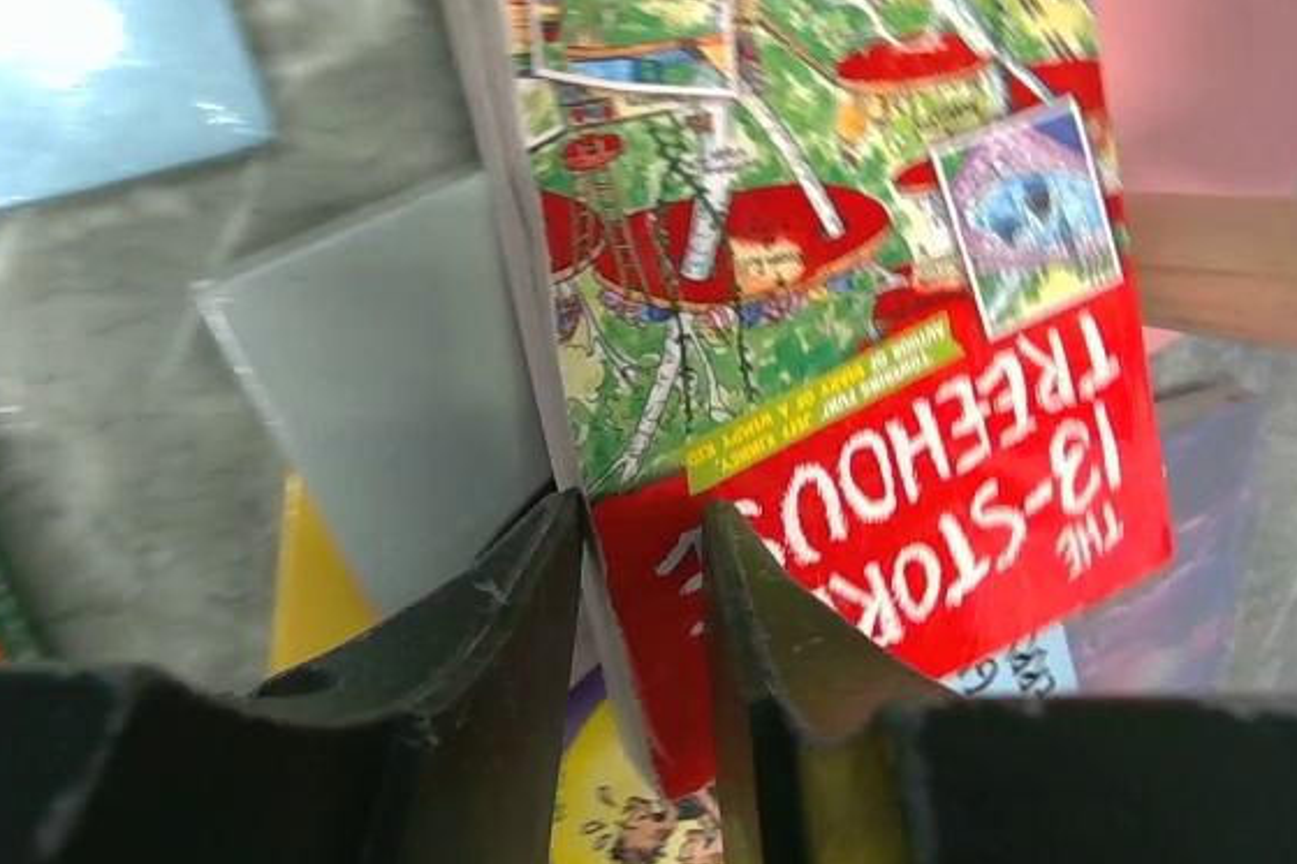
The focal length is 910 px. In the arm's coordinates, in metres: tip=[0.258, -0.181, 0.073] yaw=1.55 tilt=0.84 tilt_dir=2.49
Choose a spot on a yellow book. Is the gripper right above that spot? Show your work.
Yellow book: pixel (320, 610)
Where the gripper would land: (639, 516)
Gap right in the picture ≈ -0.041 m
Gap up in the picture ≈ -0.029 m
Picture right, in the arm's axes = (cos(yaw), sin(yaw)) = (cos(1.55), sin(1.55)) = (0.021, 1.000)
Picture up, in the arm's axes = (-sin(yaw), cos(yaw)) = (-1.000, 0.021)
Move = gap right · picture right + gap up · picture up = -0.041 · (0.021, 1.000) + (-0.029) · (-1.000, 0.021) = (0.028, -0.042) m
Target = tip + move = (0.258, -0.181) + (0.028, -0.042) = (0.286, -0.223) m
Length of the move = √(0.028² + (-0.042)²) = 0.050 m
Lined up (within 0.02 m)? 0.050 ≥ 0.02, so no
